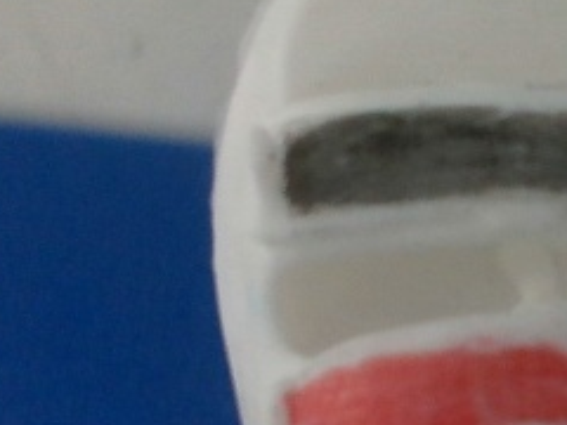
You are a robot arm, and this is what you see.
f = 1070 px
Input: Estimate the distance from the camera to the point at (509, 341). In centimetres, please. Return JSON.
Output: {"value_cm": 8.4}
Input: How far does the point at (339, 369) lie from the point of view of this shot in centimetres? Return JSON.
Output: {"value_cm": 8.9}
Input: For my depth test, please say which of the point at (339, 145) and the point at (218, 201) is the farther object. Return JSON.
Output: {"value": "point at (218, 201)"}
Input: Give the 3D distance separating the point at (265, 232) and the point at (159, 194). In centimetres, please. Return JSON.
Output: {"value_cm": 5.9}
Input: Which is the closer of the two, the point at (412, 258) or the point at (159, 194)? Return JSON.
Output: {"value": "point at (412, 258)"}
Input: How far back from the lens is the point at (265, 232) in centimetres? Return JSON.
Output: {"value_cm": 9.1}
Input: Estimate how far the point at (412, 258) lies from the point at (218, 201) in the physical scene. In centimetres, please. Return JSON.
Output: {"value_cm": 6.1}
